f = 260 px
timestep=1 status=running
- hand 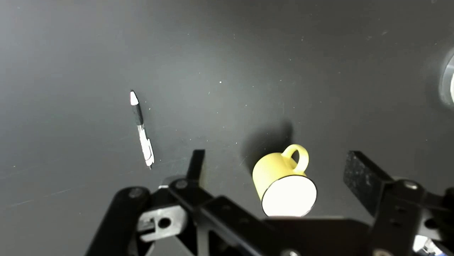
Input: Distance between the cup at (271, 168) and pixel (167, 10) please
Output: About 29.1 cm
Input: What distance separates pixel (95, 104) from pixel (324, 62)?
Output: About 37.2 cm
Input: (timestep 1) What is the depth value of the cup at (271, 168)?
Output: About 43.9 cm
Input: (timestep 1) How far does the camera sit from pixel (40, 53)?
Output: About 36.1 cm
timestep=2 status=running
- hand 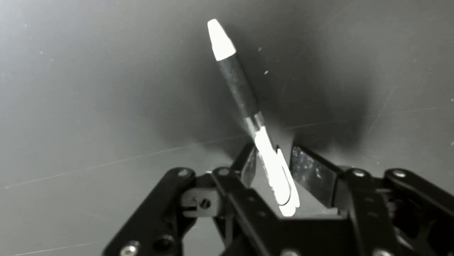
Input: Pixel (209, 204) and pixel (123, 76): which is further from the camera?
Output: Pixel (123, 76)
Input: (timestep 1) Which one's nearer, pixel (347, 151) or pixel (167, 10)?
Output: Pixel (167, 10)
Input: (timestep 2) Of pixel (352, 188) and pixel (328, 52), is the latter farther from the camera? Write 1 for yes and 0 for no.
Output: 1
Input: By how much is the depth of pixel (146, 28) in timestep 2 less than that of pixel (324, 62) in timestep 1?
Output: 29.2 cm
